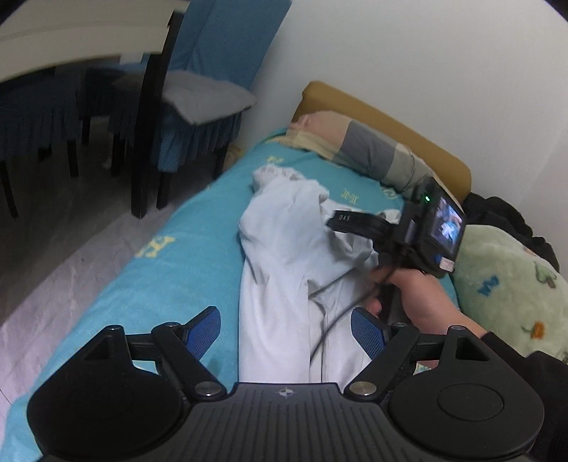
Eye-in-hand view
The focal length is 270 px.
[INFO] nearer item, the green blanket at (511, 284) vs the covered chair at (198, 96): The green blanket
[INFO] Distance (the green blanket at (511, 284), the covered chair at (198, 96)): 37.6 in
[INFO] camera distance the point at (242, 189) minus the bed at (170, 256): 6.0 in
[INFO] camera-to-point at (403, 234) distance: 9.8 in
[INFO] farther object (the point at (162, 284) | the point at (222, 115)): The point at (222, 115)
[INFO] lens-to-point at (259, 39) distance: 30.8 in
[INFO] Distance (the point at (376, 191), the bed at (170, 256)): 22.9 in
